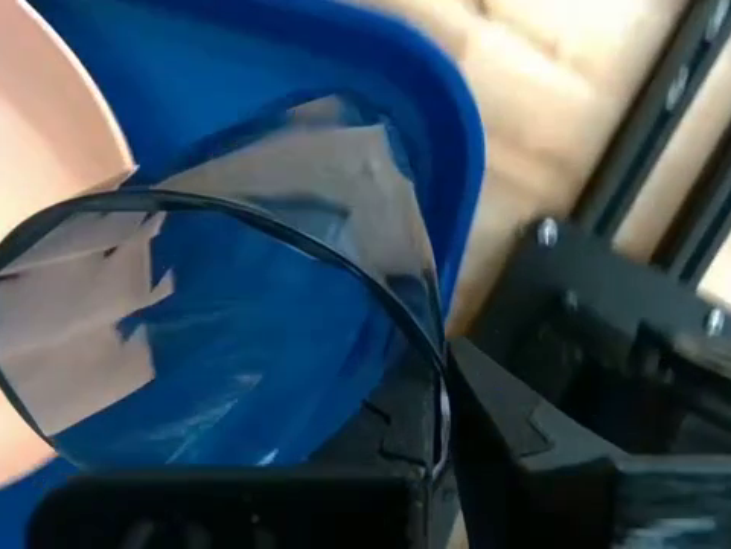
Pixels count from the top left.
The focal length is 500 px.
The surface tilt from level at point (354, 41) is 50°.
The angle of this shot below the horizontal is 78°.
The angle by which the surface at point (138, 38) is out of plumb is 85°.
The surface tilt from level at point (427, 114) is 29°.
